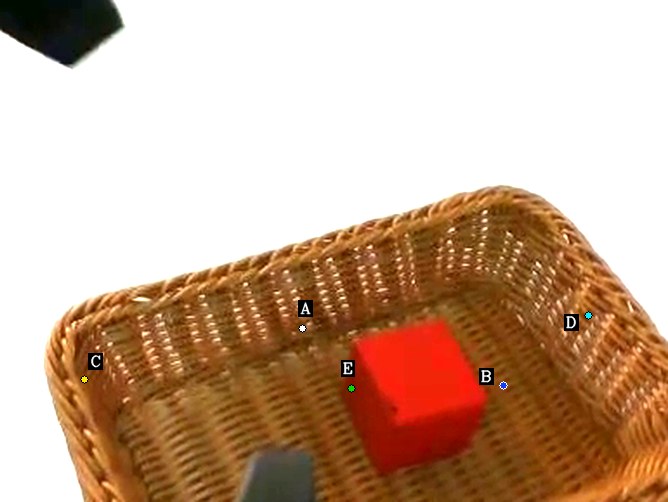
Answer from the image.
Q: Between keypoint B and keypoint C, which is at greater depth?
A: Keypoint B
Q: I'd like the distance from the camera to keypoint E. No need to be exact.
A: ~21 in
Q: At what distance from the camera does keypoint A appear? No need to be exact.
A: ~23 in
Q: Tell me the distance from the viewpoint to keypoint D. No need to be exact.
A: ~23 in
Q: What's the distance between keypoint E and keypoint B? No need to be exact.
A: ~4 in
